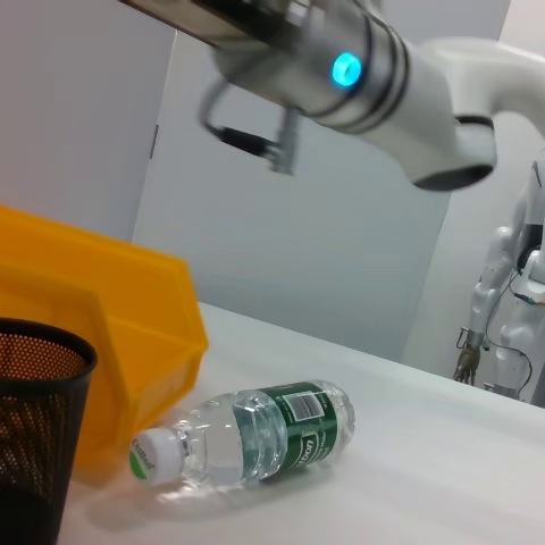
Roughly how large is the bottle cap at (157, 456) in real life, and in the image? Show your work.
Actual size ≈ 3.2 cm
Endpoints: (129, 461), (183, 452)
Apparent size = √((183 - 129)² + (461 - 452)²) = 55 px
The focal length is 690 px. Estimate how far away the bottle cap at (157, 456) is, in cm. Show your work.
Distance from the camera = focal length · actual size / apparent size = 690 · 3.2 / 55 = 40.1 cm
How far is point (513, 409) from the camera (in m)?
0.77
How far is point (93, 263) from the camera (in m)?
0.54
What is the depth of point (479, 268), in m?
2.55
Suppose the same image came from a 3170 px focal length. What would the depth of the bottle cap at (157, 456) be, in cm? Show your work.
Distance from the camera = focal length · actual size / apparent size = 3170 · 3.2 / 55 = 184.4 cm
